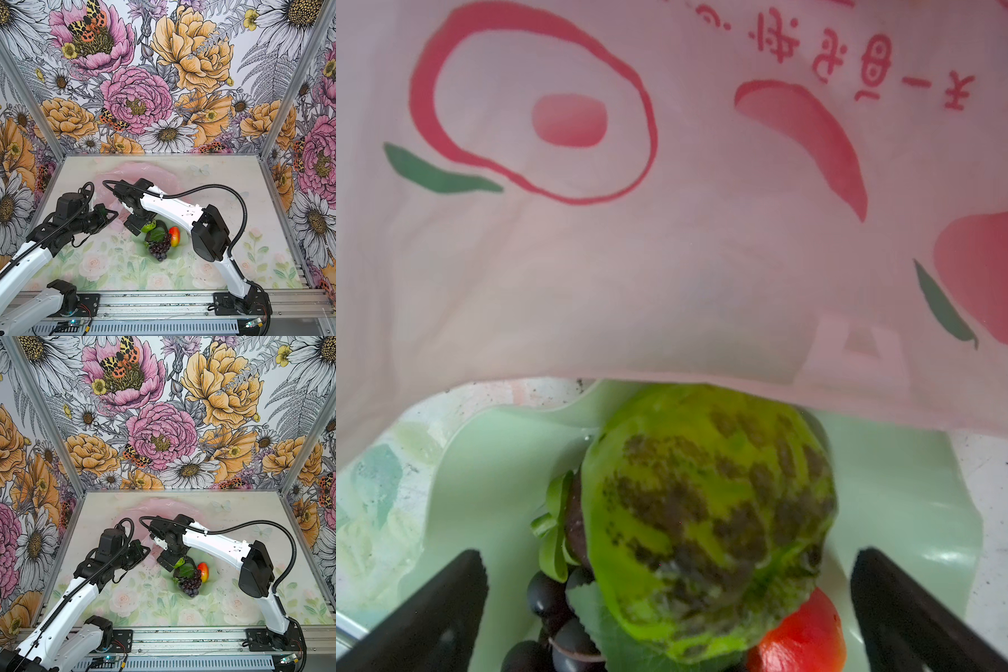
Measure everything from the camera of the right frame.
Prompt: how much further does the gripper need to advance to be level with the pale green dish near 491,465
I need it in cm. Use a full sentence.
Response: Measured along the approach axis, the fingertips are short of the pale green dish near 491,465 by 4.1 cm.

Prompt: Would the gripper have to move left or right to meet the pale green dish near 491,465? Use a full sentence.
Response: To bring the tool in line with the pale green dish near 491,465, nudge it left.

